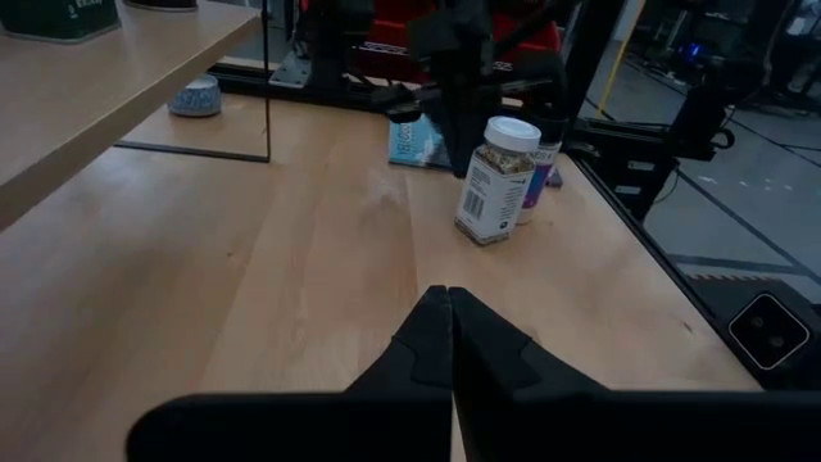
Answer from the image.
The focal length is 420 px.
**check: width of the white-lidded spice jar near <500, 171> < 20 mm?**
No.

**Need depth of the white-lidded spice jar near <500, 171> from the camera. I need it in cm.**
Approx. 34.2 cm.

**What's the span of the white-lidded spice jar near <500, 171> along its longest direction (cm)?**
Approx. 11.2 cm.

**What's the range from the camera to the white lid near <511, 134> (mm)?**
Approx. 329 mm.

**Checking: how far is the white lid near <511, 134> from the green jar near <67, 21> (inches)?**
Approx. 11.1 in.

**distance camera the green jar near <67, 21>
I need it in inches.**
Approx. 8.2 in.

